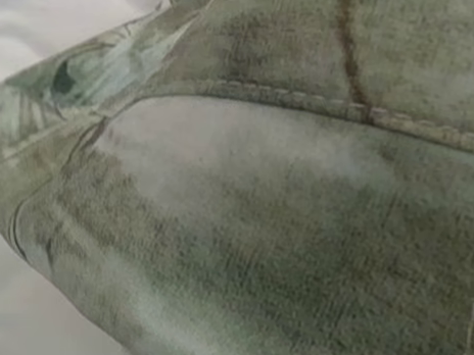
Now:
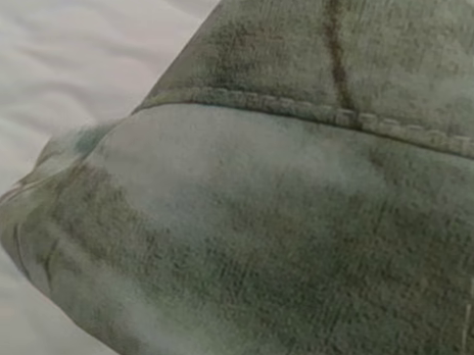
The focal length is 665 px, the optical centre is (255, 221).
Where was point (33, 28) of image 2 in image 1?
out of view
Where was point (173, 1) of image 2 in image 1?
out of view
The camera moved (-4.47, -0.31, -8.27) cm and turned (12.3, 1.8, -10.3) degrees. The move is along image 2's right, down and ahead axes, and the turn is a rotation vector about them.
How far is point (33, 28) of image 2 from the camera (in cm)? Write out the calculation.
Match in image 1: out of view, so can't triangulate
Estimated depth ~ 52.1 cm
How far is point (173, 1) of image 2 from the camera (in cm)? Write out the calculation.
Match in image 1: out of view, so can't triangulate
Estimated depth ~ 56.3 cm
